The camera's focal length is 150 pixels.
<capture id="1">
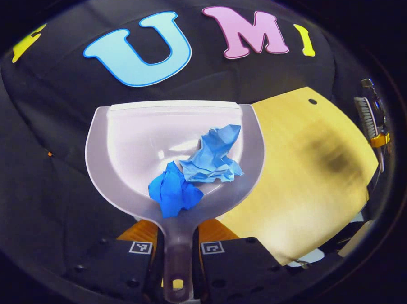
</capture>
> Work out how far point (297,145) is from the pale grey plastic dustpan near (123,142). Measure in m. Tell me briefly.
approx 0.445 meters
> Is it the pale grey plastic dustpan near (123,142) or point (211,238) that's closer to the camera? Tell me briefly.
point (211,238)
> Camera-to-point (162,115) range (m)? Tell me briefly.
Roughly 0.136 meters from the viewpoint.
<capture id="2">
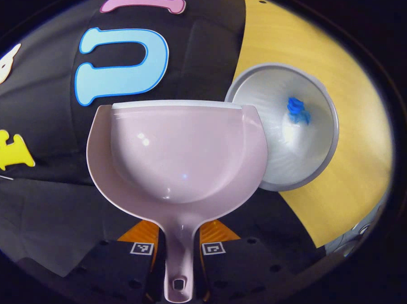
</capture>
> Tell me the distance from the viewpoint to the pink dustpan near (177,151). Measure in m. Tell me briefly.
0.130 meters from the camera.
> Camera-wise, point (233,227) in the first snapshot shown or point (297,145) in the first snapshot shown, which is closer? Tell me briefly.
It looks like point (233,227) in the first snapshot shown is nearer.
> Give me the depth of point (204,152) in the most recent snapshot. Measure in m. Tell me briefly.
Approximately 0.135 meters.
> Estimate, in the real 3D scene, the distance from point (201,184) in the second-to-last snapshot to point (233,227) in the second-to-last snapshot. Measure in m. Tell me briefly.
Estimated: 0.235 meters.
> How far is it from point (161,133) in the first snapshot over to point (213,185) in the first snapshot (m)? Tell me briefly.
They're about 0.079 meters apart.
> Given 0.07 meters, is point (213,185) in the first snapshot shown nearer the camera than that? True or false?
false
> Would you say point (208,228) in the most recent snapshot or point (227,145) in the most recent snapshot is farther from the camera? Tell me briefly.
My answer is point (227,145) in the most recent snapshot.
